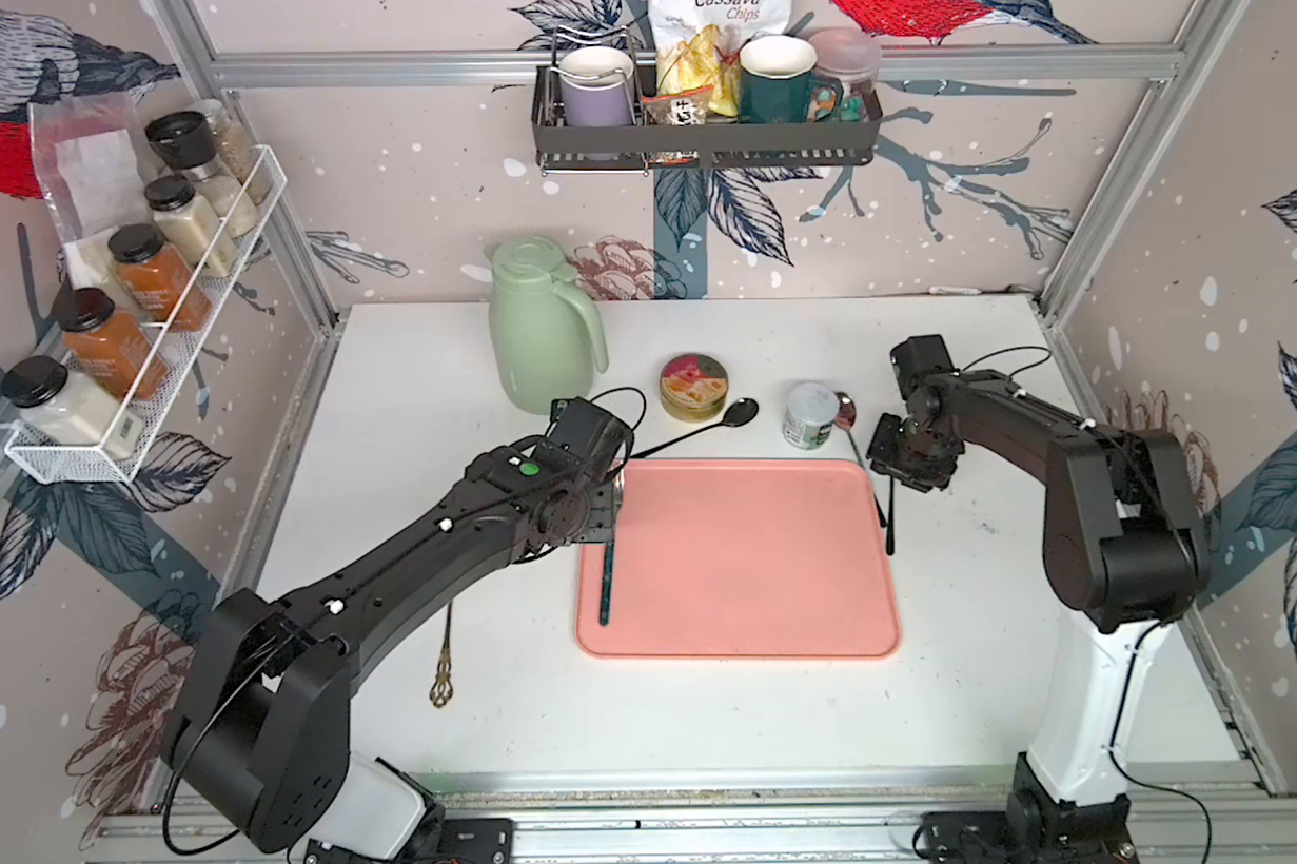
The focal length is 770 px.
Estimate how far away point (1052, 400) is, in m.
1.125
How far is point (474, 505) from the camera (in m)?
0.573
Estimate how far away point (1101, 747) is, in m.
0.612
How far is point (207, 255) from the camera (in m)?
0.783
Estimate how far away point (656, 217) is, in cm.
117.9
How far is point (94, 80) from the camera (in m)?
0.785
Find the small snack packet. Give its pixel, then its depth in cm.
(691, 106), 85.9 cm
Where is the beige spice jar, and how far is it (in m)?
(187, 220), 0.771 m
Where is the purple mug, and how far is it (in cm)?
(595, 81), 80.5 cm
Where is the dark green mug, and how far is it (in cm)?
(781, 78), 81.7 cm
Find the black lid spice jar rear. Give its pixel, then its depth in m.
(183, 139), 0.798 m
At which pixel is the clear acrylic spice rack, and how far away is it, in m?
(103, 439), 0.632 m
